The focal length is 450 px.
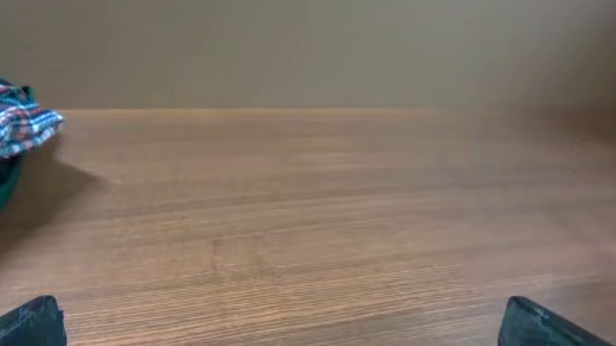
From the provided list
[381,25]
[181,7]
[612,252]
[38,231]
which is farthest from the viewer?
[381,25]

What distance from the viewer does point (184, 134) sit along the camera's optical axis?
0.54 m

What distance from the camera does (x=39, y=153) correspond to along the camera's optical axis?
1.504 feet

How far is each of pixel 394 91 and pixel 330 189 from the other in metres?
0.28

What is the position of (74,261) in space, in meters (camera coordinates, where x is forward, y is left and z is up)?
(0.338, 0.179, -0.068)

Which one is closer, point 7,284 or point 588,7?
point 7,284

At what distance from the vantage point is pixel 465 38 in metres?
0.68

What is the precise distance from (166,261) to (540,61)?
68.5 cm

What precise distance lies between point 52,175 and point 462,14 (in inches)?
22.76

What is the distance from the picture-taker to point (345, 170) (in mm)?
520

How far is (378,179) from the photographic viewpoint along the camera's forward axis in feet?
1.68

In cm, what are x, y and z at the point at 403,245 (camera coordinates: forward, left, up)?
(41.5, -8.6, -6.5)

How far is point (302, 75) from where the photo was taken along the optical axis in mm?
636

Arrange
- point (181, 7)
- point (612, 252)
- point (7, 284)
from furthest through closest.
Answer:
point (181, 7) → point (612, 252) → point (7, 284)

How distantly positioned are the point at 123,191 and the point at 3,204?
0.10m

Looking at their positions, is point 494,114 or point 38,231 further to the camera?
point 494,114

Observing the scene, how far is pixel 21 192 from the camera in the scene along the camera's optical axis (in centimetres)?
39.9

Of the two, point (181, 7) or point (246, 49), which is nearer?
point (181, 7)

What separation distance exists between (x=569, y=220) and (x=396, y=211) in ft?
0.63

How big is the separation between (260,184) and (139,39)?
0.25 meters

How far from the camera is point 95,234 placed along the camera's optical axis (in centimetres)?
36.7

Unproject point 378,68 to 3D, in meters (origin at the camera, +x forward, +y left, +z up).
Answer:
(0.667, -0.104, 0.154)

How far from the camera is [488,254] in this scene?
0.42m
